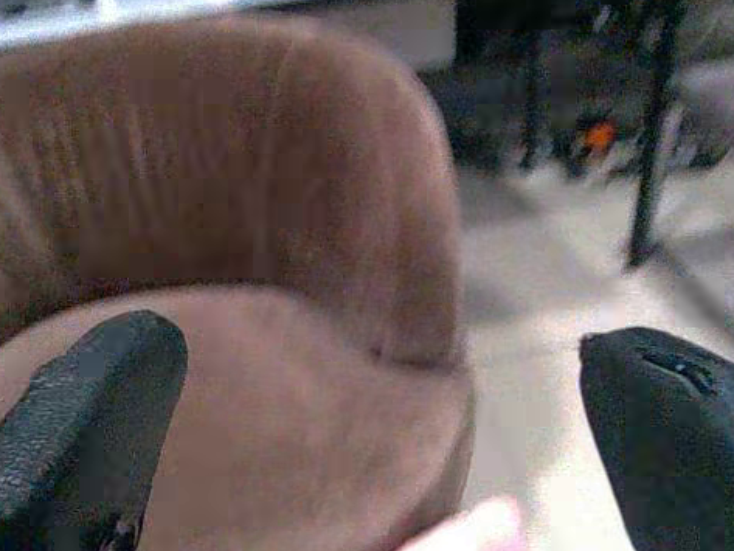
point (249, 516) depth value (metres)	0.574
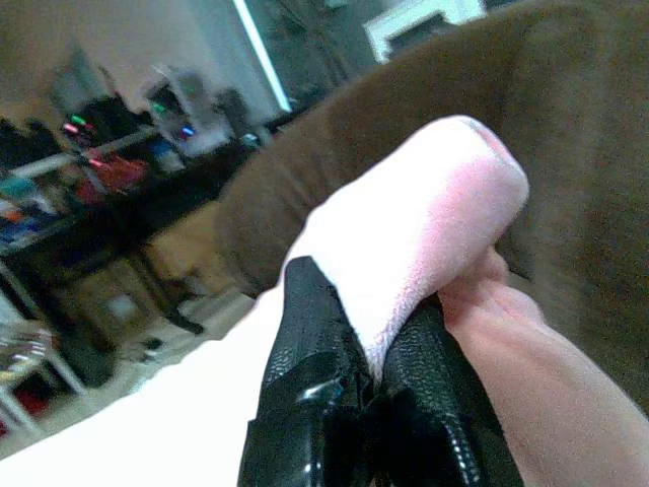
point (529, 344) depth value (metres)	0.095
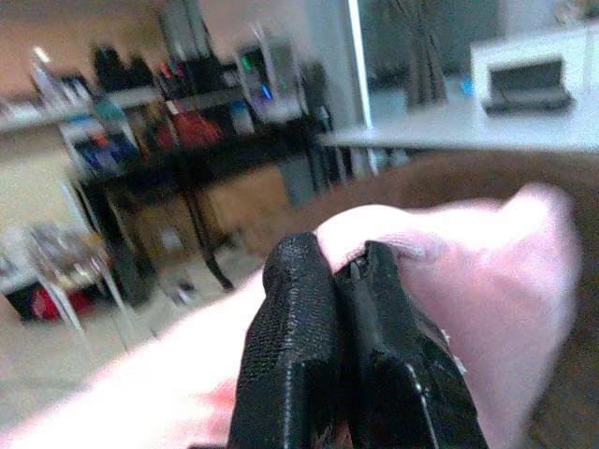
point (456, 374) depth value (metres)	0.061
